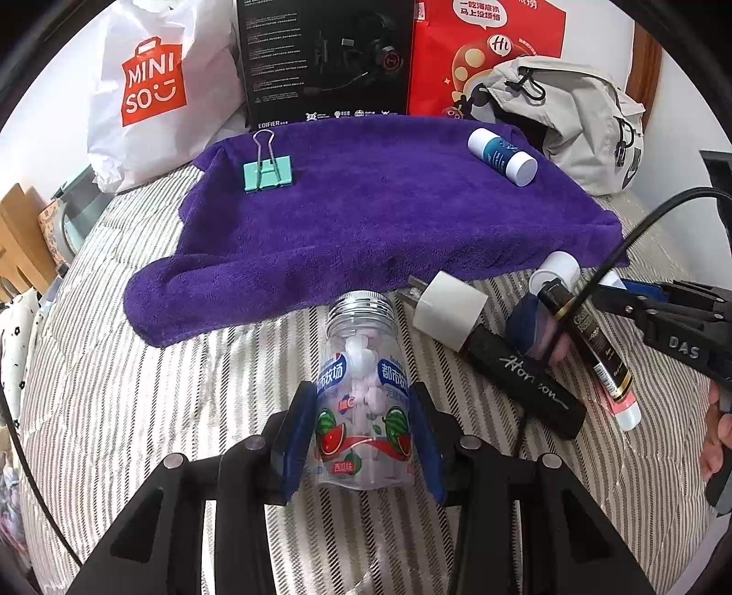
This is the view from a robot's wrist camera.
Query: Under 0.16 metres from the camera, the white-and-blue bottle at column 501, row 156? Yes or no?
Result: No
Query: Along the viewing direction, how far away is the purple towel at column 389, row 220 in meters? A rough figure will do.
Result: 0.19
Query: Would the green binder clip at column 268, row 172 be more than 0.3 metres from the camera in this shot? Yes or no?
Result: No
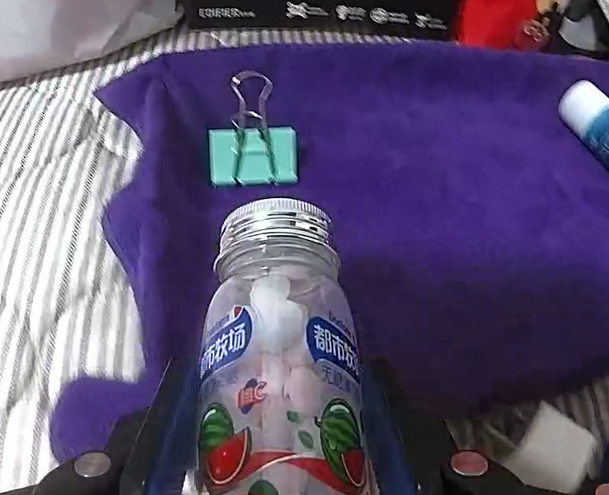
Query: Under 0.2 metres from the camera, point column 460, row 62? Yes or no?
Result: No
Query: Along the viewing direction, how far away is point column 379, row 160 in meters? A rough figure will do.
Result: 0.26
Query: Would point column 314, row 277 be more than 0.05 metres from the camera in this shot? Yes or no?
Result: Yes
